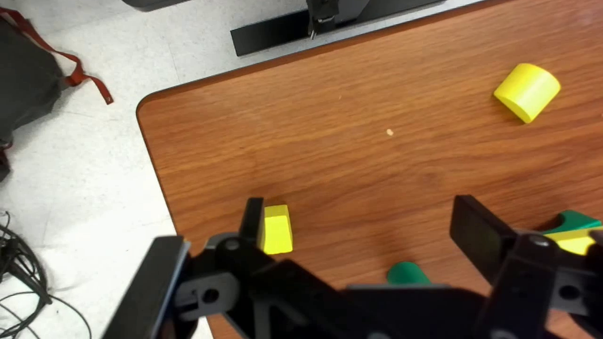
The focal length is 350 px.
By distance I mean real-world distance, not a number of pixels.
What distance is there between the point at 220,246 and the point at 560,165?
11.67 inches

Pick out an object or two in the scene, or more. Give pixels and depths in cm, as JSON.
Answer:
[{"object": "green cylinder", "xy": [408, 274], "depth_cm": 28.3}, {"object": "yellow cube", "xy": [279, 229], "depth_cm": 24.7}]

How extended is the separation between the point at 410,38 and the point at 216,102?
5.99 inches

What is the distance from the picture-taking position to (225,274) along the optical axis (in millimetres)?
106

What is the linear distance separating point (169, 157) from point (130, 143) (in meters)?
0.804

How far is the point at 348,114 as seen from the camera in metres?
0.269

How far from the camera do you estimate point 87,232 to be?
39.94 inches

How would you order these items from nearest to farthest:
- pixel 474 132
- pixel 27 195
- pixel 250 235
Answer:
pixel 250 235, pixel 474 132, pixel 27 195

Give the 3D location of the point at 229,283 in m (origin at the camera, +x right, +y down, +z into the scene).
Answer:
(-0.023, 0.036, 0.110)

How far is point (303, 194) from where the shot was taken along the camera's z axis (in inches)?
11.24

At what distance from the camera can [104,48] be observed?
0.935m

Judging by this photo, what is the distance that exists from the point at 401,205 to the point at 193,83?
194 millimetres

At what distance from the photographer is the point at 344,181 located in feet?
0.938

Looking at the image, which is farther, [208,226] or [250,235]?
[208,226]

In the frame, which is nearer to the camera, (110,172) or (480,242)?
(480,242)

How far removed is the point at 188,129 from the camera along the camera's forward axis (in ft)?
0.873

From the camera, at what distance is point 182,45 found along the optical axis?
93.5 centimetres

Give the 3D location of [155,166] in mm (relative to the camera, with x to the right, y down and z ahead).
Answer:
(-115, -3, 270)
